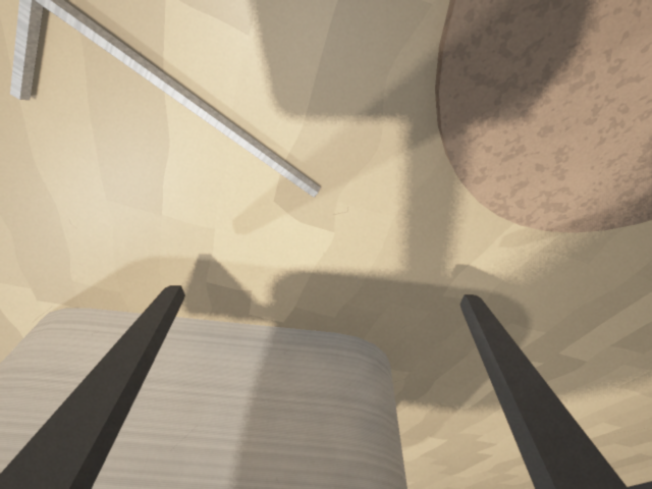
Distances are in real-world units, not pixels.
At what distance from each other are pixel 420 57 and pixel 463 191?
4.1 centimetres

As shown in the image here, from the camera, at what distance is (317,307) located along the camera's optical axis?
131mm

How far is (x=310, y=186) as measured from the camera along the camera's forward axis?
0.294ft

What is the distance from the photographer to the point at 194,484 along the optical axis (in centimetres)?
9.4

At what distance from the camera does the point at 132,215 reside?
10.3 centimetres

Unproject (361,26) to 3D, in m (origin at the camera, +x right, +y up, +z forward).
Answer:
(0.008, 0.049, 0.067)

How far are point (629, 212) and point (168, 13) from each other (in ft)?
0.448

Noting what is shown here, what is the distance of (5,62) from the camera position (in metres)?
0.074

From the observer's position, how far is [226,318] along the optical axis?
13.9cm

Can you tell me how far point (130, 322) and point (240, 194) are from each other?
0.289ft

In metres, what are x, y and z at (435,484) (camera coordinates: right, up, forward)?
(0.113, -0.248, 0.308)

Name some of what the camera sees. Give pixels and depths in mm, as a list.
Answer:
- bin [219,404]: 113 mm
- hex key [138,64]: 70 mm

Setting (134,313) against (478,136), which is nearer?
(478,136)

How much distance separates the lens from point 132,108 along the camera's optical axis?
0.264 ft

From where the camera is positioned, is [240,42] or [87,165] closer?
[240,42]

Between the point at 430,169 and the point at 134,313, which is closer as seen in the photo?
the point at 430,169

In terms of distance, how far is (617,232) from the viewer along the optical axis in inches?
3.96

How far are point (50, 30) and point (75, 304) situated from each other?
0.113 m
